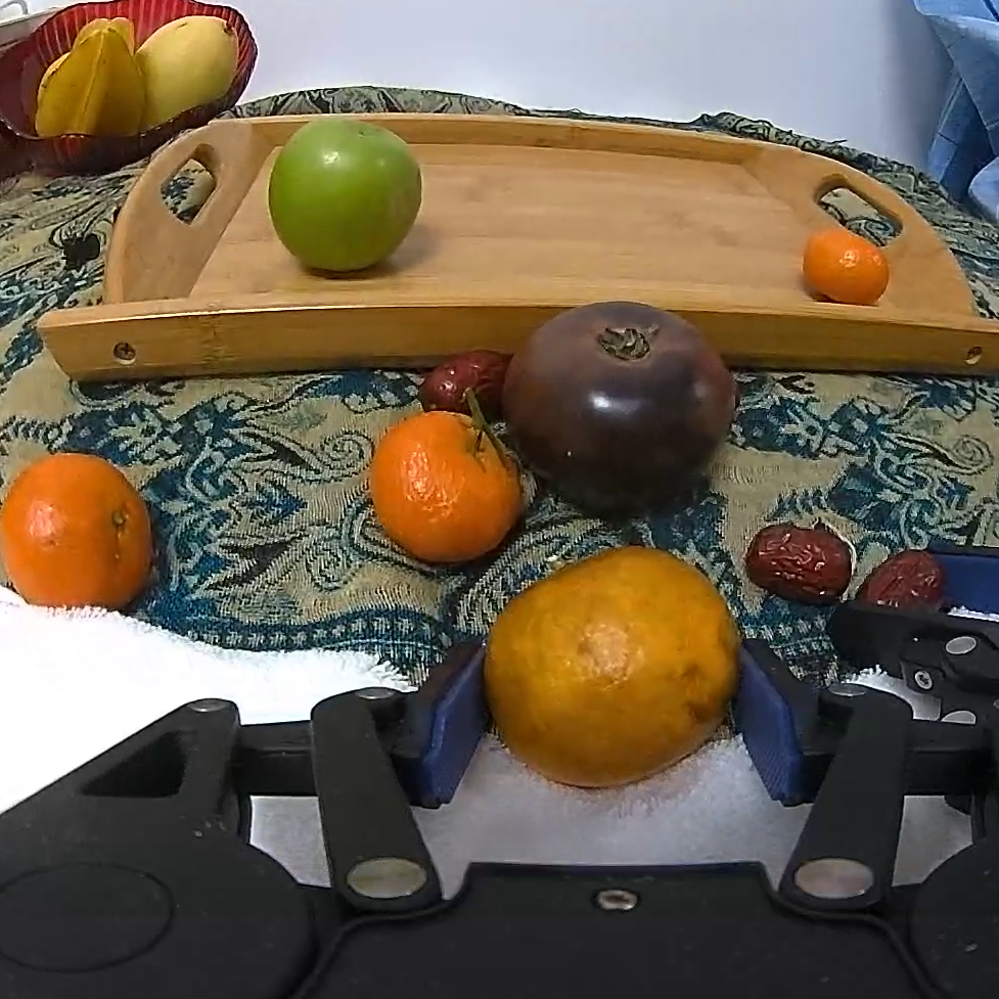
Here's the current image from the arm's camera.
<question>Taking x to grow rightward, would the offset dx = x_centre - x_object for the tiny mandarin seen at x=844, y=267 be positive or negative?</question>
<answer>negative</answer>
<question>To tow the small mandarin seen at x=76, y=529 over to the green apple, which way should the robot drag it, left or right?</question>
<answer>right</answer>
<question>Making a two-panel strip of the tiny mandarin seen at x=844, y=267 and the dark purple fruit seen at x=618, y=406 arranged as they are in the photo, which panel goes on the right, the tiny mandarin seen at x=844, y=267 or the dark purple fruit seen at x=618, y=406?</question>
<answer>the tiny mandarin</answer>
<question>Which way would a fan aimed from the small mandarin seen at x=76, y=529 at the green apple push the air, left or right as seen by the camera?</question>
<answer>right</answer>
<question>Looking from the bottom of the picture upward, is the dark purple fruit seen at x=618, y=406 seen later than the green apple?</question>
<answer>no</answer>
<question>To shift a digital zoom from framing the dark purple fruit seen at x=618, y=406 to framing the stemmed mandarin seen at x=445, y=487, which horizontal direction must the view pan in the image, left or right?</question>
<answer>left</answer>
